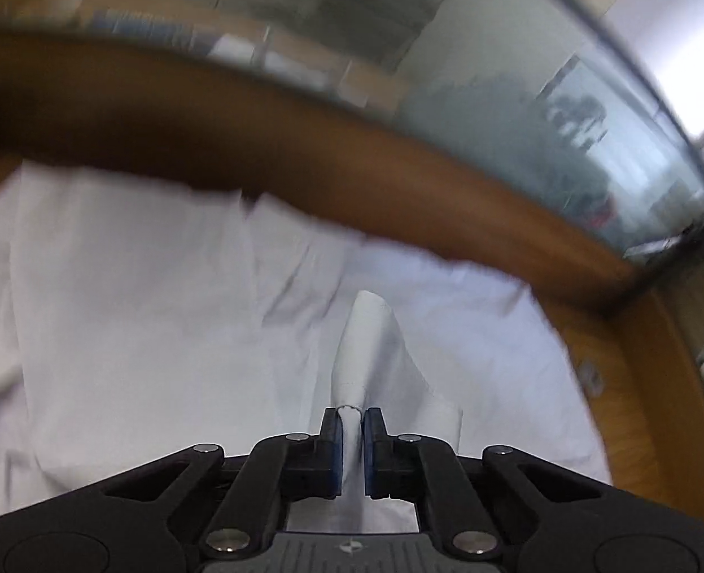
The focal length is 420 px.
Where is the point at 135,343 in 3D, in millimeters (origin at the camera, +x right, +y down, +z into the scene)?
(-155, 38, 275)

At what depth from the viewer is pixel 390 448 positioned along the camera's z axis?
107 mm

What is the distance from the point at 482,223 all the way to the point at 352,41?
0.923 ft

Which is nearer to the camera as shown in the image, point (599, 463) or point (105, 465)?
point (105, 465)

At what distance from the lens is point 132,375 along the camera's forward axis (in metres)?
0.261

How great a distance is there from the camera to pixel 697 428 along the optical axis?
1.682 ft

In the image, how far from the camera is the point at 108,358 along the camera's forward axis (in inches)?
10.13

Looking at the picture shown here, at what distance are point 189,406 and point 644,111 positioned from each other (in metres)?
0.578

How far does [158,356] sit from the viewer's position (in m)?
0.278

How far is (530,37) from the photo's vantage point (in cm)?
33.1

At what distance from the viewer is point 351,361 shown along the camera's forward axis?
0.506 ft

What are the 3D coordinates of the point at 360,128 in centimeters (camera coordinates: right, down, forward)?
(0.7, -14.9, 38.3)

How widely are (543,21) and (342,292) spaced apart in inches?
13.08

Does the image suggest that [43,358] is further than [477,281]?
No

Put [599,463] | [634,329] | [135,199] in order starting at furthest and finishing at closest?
[634,329] > [599,463] > [135,199]

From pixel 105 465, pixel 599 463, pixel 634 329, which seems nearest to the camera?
pixel 105 465

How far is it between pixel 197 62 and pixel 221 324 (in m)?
0.223

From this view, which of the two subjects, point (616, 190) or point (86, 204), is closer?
point (86, 204)

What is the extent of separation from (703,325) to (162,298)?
83.6cm

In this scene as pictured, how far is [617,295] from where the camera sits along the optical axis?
0.698 metres

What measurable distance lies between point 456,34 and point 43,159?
413mm

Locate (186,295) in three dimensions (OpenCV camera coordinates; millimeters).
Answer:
(-129, 5, 313)

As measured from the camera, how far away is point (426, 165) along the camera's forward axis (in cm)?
42.9
